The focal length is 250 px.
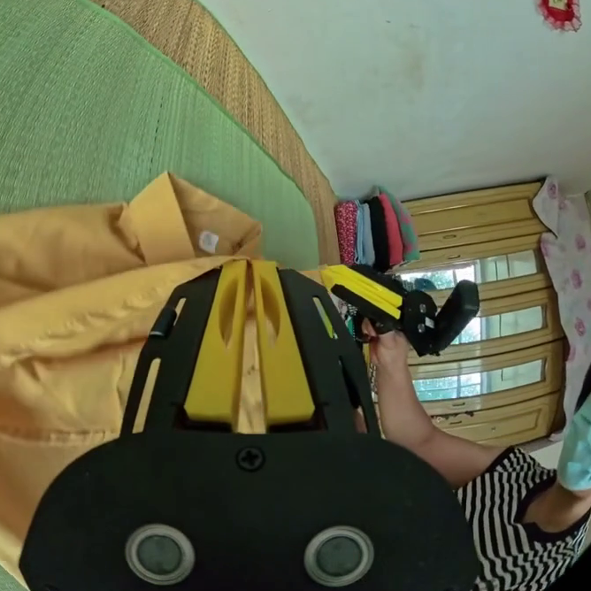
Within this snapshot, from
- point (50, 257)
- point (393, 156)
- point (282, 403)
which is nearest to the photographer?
point (282, 403)

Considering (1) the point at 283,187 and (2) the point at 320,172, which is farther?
(2) the point at 320,172

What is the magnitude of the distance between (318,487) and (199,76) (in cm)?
46.0

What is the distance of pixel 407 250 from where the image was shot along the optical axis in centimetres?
116.1

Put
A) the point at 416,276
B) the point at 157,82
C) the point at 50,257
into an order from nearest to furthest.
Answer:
the point at 50,257
the point at 157,82
the point at 416,276

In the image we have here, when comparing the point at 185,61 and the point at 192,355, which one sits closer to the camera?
the point at 192,355

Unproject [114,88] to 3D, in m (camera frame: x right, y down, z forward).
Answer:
(-0.168, -0.203, 0.143)

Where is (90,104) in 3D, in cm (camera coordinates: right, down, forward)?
(-17.2, -16.6, 12.4)

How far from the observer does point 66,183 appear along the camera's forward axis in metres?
0.120

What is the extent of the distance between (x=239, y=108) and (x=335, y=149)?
62.8 centimetres

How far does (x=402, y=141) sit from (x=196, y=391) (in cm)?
113.1

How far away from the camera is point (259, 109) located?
1.532ft

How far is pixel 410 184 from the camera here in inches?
49.66

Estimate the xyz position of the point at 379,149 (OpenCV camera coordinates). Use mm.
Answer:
(377, -597, 921)

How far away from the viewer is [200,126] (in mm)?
273

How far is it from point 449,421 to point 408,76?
1733 millimetres

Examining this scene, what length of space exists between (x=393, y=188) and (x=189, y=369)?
4.926 feet

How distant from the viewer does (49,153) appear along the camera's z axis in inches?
4.00

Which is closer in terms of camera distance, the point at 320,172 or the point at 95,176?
the point at 95,176

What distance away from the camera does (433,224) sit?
138.3 cm

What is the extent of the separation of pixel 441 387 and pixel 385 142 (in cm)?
140.0

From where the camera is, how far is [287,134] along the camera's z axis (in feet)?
2.119

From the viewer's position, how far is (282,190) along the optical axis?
21.62 inches
